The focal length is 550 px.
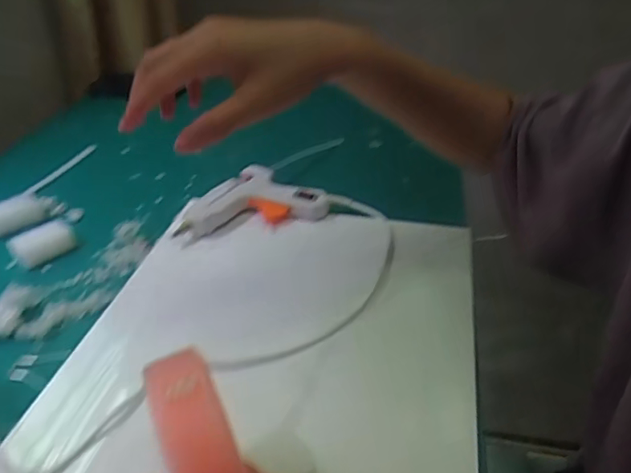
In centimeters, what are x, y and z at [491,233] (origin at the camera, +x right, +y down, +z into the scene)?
(33.1, -0.5, 102.8)

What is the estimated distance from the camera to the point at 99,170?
26.47 inches

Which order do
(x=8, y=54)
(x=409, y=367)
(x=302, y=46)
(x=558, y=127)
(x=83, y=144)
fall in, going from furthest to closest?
(x=8, y=54) > (x=83, y=144) > (x=409, y=367) > (x=558, y=127) > (x=302, y=46)

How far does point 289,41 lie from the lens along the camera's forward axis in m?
0.298

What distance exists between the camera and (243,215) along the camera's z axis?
56.6 centimetres

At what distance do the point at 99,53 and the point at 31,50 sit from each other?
13.5 centimetres

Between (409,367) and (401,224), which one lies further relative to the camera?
(401,224)

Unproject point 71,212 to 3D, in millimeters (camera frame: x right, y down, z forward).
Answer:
(-262, -26, 587)

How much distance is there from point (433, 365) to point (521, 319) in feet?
3.440

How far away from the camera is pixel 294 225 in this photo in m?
0.557

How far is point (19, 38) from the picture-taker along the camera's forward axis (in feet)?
2.798

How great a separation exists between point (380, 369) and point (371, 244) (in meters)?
0.156

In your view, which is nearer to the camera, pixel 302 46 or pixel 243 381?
pixel 302 46

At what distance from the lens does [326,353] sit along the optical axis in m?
0.411

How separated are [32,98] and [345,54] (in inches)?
34.59

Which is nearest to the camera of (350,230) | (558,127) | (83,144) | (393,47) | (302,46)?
(302,46)

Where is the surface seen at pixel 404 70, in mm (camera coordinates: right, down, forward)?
(56, -105, 346)

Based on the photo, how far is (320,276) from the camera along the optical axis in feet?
1.600

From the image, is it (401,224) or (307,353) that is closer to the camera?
(307,353)

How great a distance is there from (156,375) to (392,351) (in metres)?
0.205

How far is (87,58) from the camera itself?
1.002 meters

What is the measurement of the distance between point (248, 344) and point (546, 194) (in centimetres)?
23.8

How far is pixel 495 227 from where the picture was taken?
3.351 feet
